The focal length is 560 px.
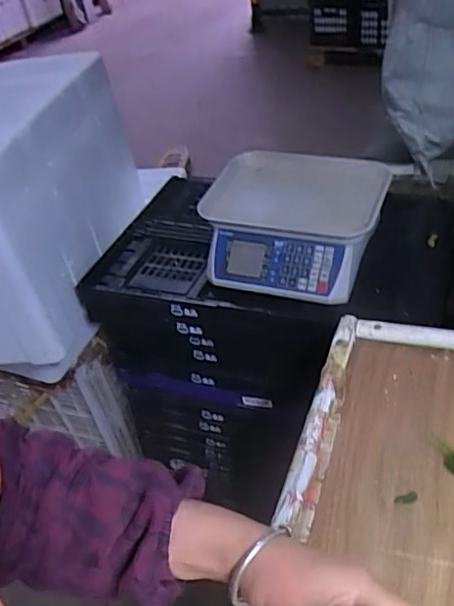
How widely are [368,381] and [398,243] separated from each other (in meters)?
0.337

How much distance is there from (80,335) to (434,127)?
969 mm

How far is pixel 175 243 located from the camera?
1.077 metres

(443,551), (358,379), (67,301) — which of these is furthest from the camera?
(67,301)

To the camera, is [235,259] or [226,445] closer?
[235,259]

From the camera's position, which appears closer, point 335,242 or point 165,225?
point 335,242

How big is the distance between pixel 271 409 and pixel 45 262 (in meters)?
0.457

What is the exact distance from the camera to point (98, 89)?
1202 mm

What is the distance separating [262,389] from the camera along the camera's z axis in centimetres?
100.0

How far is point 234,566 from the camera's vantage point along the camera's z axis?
1.123 feet

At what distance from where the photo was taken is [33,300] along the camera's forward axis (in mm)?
893

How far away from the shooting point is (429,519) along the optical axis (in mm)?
540

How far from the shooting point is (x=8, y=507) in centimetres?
36.6

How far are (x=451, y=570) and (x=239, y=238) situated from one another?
0.587 metres

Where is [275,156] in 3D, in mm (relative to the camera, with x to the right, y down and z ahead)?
(93, -259, 1039)

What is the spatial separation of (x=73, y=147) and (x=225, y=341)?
1.421 feet

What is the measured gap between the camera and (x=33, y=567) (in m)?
0.369

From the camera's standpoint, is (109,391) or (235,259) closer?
(235,259)

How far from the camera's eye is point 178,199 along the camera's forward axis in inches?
47.49

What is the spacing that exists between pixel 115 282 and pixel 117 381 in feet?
1.049

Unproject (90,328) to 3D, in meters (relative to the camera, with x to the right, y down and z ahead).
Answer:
(-0.249, 0.052, 1.076)

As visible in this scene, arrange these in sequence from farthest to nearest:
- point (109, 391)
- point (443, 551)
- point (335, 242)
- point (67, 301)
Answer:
1. point (109, 391)
2. point (67, 301)
3. point (335, 242)
4. point (443, 551)

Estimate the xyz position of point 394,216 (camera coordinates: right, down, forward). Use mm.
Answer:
(298, -149, 975)
